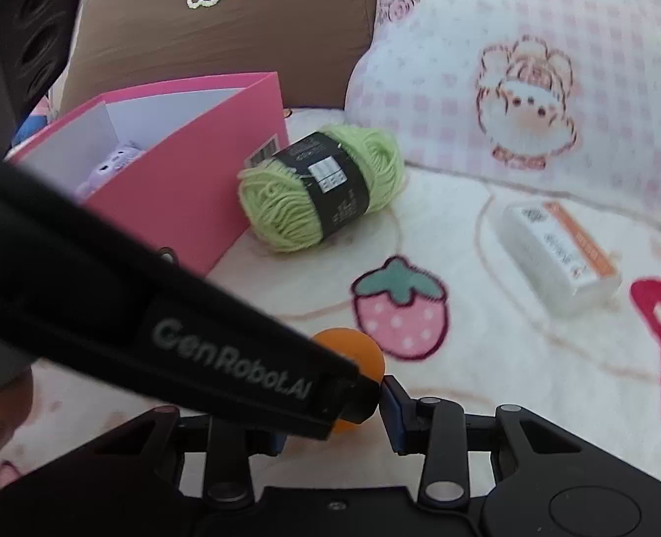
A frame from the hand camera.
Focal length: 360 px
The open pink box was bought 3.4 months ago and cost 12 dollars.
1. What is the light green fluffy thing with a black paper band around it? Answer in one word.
Yarn
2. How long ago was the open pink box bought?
It was bought 3.4 months ago.
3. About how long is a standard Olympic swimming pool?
A standard Olympic swimming pool is 50 metres long.
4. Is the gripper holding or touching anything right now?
Yes, it seems to have a rounded orange object between its jaws.
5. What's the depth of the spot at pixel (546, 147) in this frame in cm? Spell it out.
Twenty-nine centimetres.
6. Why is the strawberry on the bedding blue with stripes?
The strawberry isn't blue with stripes; it is pink with pale dots.
